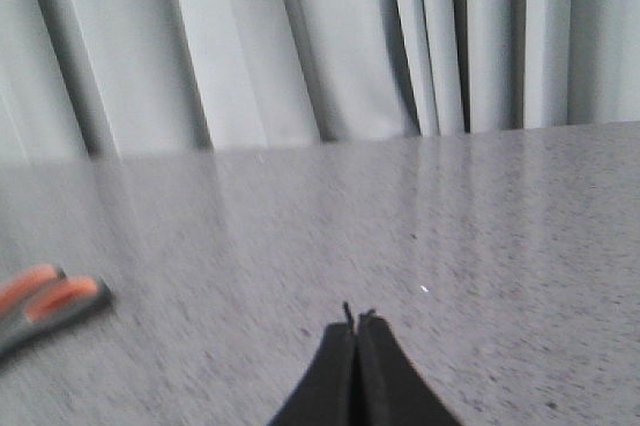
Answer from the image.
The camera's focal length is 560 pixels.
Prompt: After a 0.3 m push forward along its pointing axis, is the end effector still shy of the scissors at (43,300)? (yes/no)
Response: No

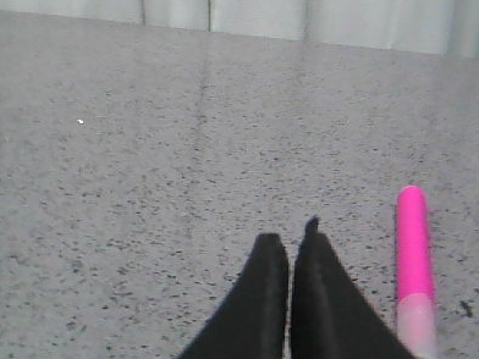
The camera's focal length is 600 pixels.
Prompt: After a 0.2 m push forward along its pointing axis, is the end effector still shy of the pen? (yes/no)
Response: No

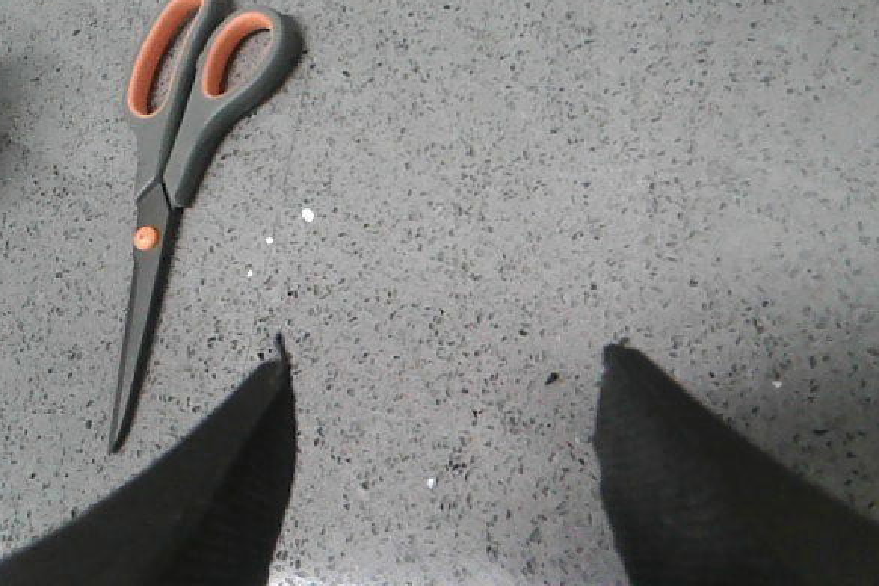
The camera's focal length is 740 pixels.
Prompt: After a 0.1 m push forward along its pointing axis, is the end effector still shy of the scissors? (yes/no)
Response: Yes

